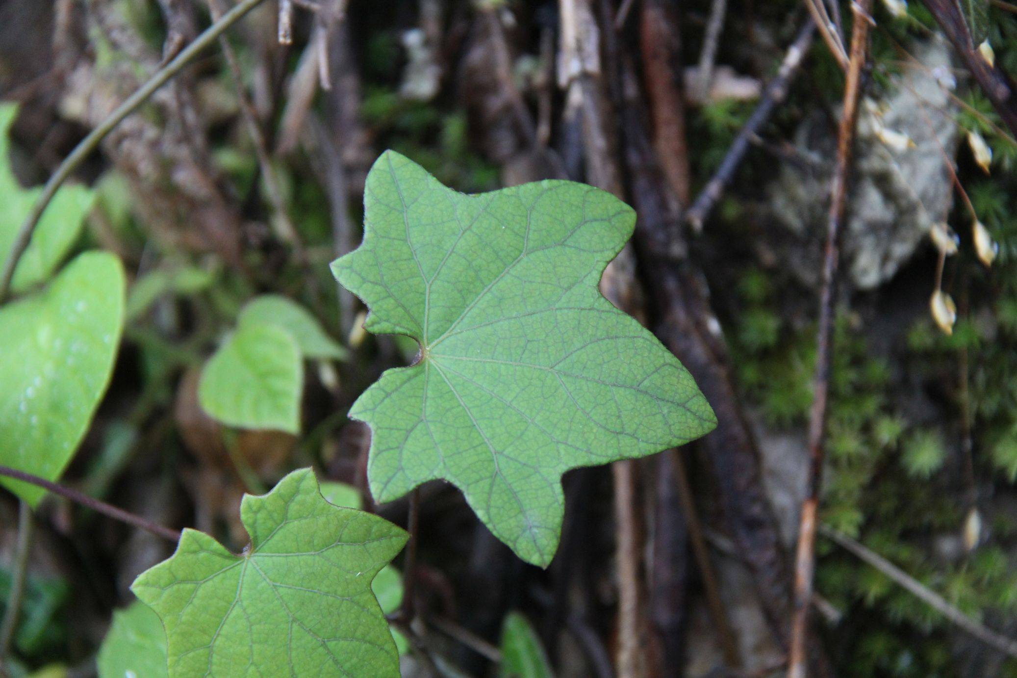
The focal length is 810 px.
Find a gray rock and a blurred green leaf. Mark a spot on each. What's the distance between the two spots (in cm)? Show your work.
Gray rock: at (876, 175), depth ≈ 18.0 cm
Blurred green leaf: at (292, 325), depth ≈ 20.5 cm
Difference in the image plane ≈ 14.0 cm
Depth difference = 20.5 - 18.0 = 2.5 cm
Total distance = √(difference in the image plane² + depth difference²) = √(14.0² + 2.5²) = 14.2 cm
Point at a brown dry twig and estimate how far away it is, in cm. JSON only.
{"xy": [750, 129], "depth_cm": 18.0}
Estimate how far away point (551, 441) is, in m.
0.12
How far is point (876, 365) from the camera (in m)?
0.19
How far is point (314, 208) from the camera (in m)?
0.23
